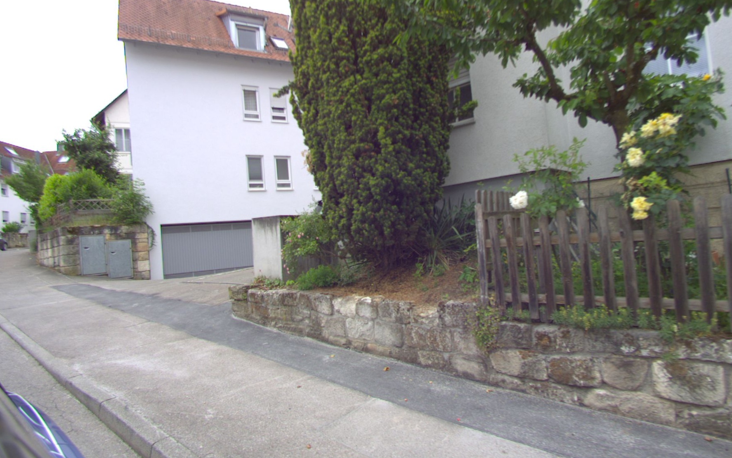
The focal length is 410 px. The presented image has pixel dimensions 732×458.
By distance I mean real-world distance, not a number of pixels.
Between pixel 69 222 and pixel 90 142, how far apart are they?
9283mm

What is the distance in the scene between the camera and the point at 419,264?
5.20m

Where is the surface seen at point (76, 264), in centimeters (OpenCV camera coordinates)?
(-876, 106, 1265)

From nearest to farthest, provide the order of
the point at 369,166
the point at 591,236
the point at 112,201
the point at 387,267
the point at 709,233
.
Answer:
the point at 709,233 < the point at 591,236 < the point at 369,166 < the point at 387,267 < the point at 112,201

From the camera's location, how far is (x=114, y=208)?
13706 mm

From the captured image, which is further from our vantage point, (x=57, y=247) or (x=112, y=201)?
(x=112, y=201)

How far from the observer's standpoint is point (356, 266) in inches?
230

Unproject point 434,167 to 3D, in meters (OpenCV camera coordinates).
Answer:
(0.79, -0.69, 4.73)

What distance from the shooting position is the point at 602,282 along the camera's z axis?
3.03m

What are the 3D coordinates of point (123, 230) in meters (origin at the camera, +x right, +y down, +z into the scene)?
(-7.94, 0.04, 13.66)

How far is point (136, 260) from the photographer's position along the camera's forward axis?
45.6 ft

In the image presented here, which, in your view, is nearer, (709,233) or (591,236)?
(709,233)

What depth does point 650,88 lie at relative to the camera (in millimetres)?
3294

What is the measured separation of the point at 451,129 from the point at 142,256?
1258cm

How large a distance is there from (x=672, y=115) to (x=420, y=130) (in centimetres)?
242

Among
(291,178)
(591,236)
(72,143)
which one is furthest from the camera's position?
(72,143)

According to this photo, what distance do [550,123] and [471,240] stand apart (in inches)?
66.5

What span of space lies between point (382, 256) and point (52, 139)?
2176 centimetres

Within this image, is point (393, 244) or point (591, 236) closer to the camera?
point (591, 236)

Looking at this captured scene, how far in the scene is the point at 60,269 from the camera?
12593 millimetres

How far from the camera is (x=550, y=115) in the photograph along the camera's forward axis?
4986 mm

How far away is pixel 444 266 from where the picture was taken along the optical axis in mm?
5023

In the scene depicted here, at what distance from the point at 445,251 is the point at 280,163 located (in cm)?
1408
